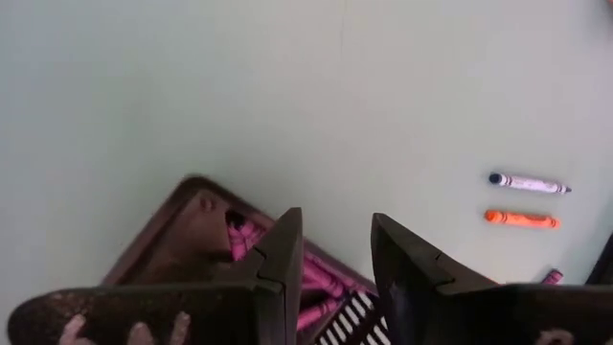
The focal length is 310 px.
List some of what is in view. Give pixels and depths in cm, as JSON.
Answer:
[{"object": "black tray", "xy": [182, 239], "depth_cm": 16.8}, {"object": "orange crayon", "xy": [519, 219], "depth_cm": 24.9}, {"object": "blue crayon", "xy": [529, 182], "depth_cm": 24.0}]

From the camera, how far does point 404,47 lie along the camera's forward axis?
18.3cm

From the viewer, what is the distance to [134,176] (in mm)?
155

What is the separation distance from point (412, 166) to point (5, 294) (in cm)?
23.3

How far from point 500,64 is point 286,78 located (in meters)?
0.15

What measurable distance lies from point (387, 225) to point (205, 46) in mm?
121

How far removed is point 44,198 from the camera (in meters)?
0.14

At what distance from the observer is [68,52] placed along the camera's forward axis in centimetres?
13.4

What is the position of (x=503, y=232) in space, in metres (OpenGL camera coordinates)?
(0.161, -0.048, -0.256)

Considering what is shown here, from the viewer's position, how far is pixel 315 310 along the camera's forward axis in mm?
199

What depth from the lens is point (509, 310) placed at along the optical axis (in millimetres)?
43

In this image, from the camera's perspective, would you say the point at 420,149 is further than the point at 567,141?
No

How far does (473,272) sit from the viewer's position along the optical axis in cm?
6.6

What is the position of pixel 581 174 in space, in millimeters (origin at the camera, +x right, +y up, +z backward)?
(240, 0, -271)

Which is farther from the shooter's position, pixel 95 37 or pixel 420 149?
pixel 420 149

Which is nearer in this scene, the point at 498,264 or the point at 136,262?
the point at 136,262

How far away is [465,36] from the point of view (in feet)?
0.63
